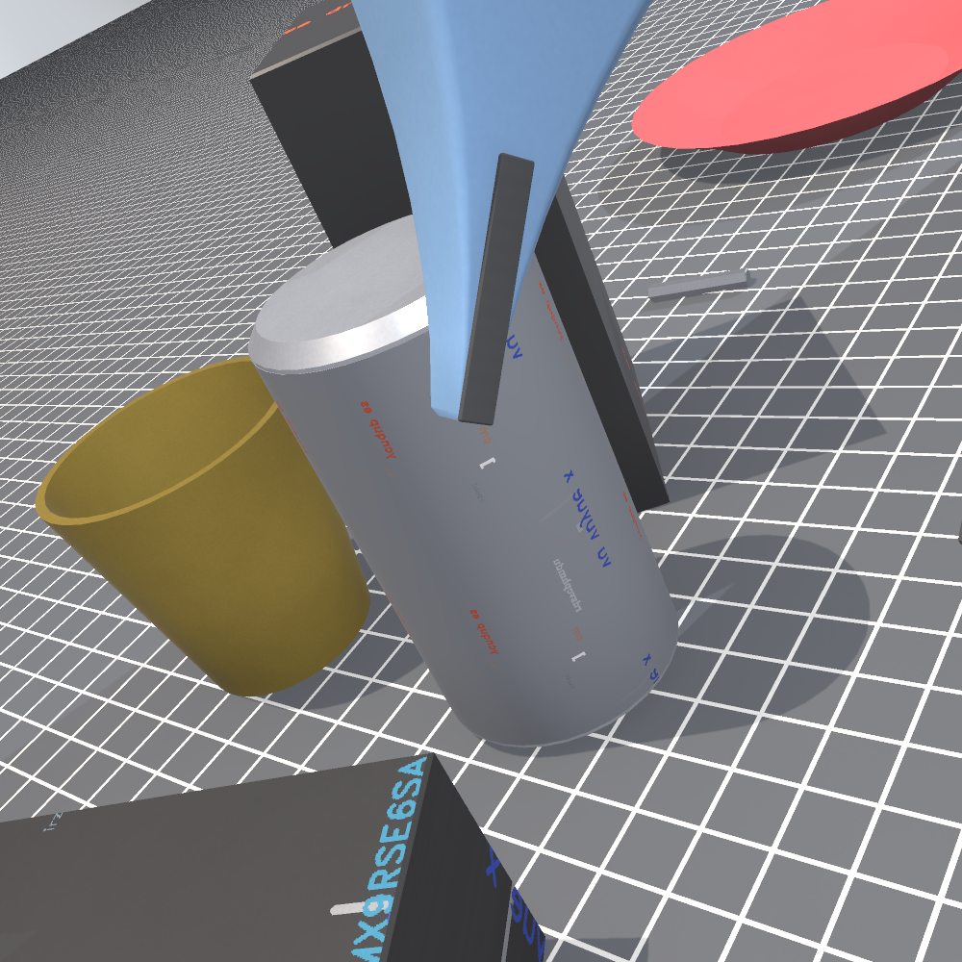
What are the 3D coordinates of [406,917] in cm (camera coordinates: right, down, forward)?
(-1.2, 7.0, 17.5)

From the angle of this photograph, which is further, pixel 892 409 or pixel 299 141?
pixel 892 409

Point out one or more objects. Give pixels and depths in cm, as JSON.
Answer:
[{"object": "cup", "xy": [217, 533], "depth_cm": 29.6}]

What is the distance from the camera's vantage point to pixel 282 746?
1.030 ft

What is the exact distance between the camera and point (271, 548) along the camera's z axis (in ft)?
1.011

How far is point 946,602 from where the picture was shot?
0.261 meters

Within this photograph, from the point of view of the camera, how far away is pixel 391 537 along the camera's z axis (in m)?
0.239

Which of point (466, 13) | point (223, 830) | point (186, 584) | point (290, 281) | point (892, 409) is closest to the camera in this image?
point (466, 13)

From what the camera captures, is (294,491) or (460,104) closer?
(460,104)

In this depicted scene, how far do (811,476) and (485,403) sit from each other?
0.736 feet

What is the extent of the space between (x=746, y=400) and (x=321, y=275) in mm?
174

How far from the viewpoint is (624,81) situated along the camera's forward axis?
745 millimetres

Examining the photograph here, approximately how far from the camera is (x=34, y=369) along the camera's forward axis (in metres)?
0.735

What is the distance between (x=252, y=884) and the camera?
7.44 inches

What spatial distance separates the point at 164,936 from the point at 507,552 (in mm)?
100

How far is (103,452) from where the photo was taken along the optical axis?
1.136ft

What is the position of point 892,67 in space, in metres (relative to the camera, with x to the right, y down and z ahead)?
(0.210, -0.211, 0.555)
